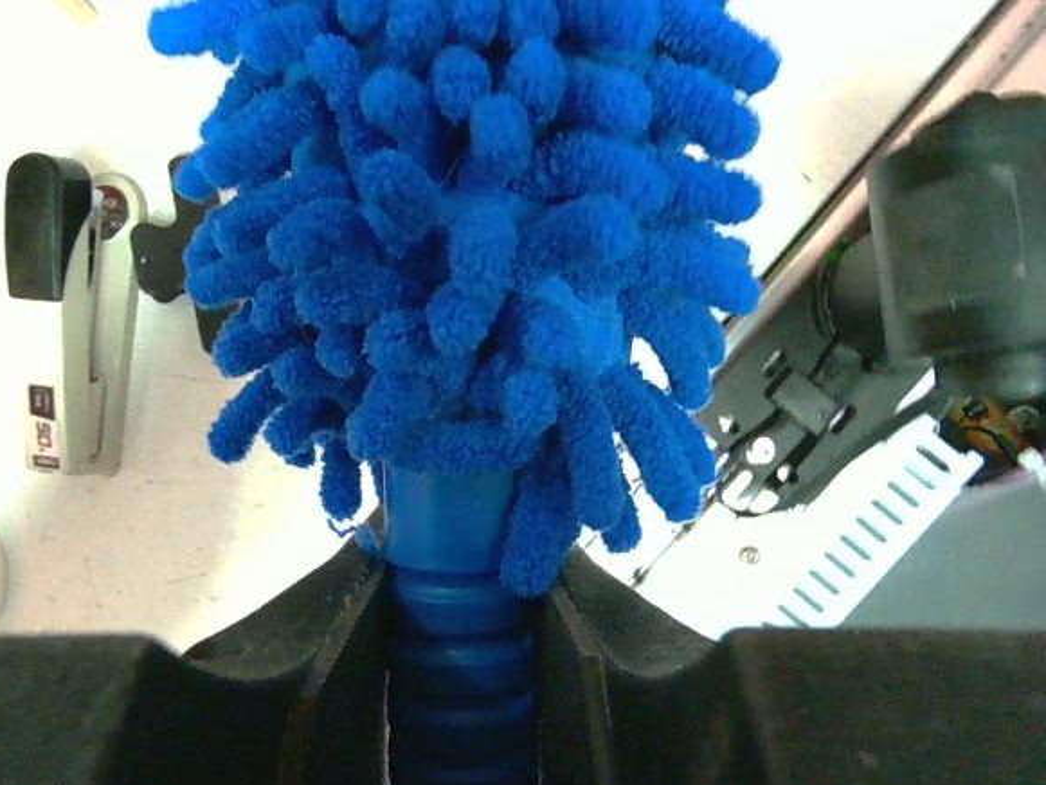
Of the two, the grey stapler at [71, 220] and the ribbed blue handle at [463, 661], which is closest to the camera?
ribbed blue handle

